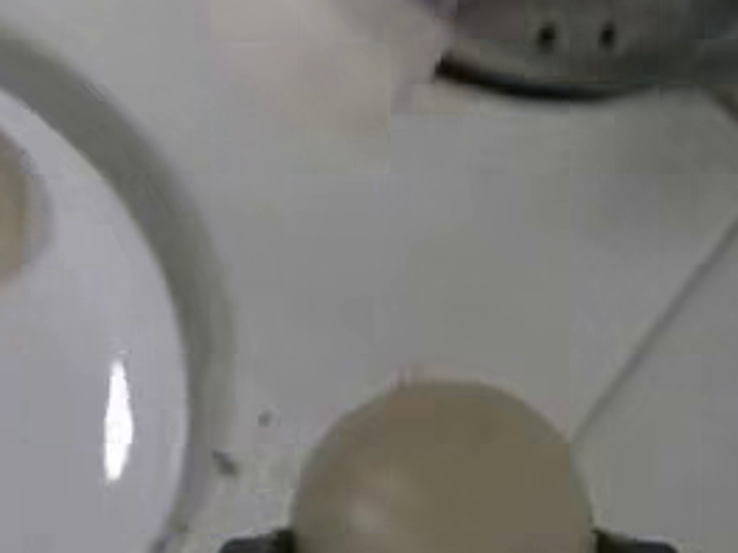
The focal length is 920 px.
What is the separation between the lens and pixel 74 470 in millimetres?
438

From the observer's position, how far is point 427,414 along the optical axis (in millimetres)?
222

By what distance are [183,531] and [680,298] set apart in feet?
1.009

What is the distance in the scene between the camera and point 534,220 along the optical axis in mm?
496

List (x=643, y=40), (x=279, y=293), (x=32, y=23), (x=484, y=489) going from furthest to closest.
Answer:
(x=279, y=293) → (x=32, y=23) → (x=643, y=40) → (x=484, y=489)

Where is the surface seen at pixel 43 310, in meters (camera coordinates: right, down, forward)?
(-0.148, 0.016, 0.424)

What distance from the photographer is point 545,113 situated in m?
0.489

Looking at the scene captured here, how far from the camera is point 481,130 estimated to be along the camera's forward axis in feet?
1.572

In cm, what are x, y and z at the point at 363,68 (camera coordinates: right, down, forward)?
(-0.1, -5.6, 25.5)

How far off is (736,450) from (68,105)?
431 millimetres

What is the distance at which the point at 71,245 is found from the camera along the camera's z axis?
0.416 m

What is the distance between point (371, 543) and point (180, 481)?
276mm

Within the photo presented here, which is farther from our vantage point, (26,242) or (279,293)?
(279,293)

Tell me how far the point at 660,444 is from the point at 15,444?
0.357m

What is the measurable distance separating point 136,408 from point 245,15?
0.241 metres

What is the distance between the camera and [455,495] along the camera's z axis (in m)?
0.209

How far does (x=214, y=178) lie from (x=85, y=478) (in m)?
0.156

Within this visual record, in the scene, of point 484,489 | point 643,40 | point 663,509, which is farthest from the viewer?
point 663,509

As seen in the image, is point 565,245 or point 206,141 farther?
point 565,245

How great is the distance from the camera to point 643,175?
51.2cm

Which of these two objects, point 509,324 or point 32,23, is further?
point 509,324

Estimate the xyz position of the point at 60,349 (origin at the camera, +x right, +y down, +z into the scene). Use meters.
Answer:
(-0.143, 0.034, 0.428)

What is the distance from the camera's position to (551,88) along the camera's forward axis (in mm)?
279
